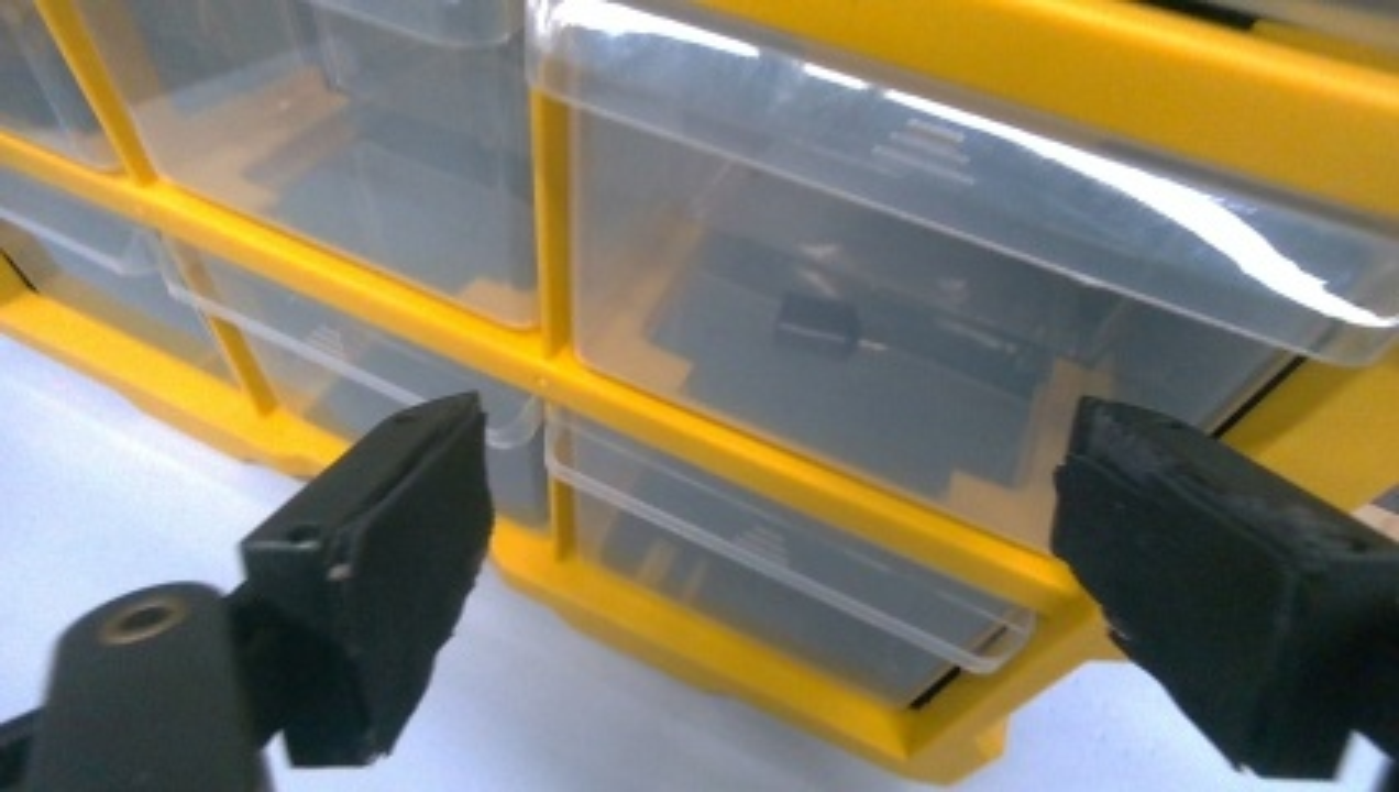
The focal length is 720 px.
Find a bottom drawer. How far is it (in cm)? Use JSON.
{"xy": [876, 618], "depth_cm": 15.8}
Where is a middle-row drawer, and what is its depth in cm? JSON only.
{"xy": [348, 371], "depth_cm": 18.6}
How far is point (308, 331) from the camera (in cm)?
18.5
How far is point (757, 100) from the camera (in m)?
0.095
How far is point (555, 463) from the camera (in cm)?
17.2
